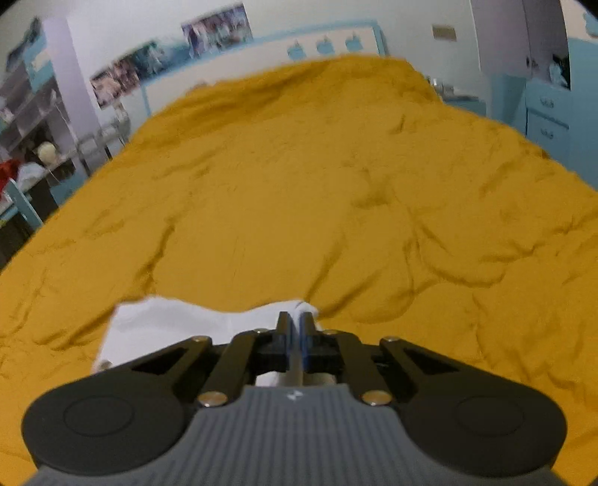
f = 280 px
Question: Could you work out the distance between the spot at pixel (61, 261) and the spot at pixel (466, 175)?
A) 884 mm
B) 540 mm
C) 330 mm
D) 201 mm
Answer: A

Question: Give the depth of the spot at pixel (61, 261) relative to the camera.
A) 257 mm
B) 528 mm
Answer: B

Question: Depth reading at the spot at pixel (240, 451)?
A) 86 mm
B) 44 mm
Answer: B

Question: I'm trying to tell which is farther from the camera, the spot at pixel (148, 42) or the spot at pixel (466, 175).
A) the spot at pixel (148, 42)
B) the spot at pixel (466, 175)
Answer: A

Question: From the camera's viewpoint, is the spot at pixel (243, 42) closer in than the spot at pixel (426, 86)?
A) Yes
B) No
Answer: B

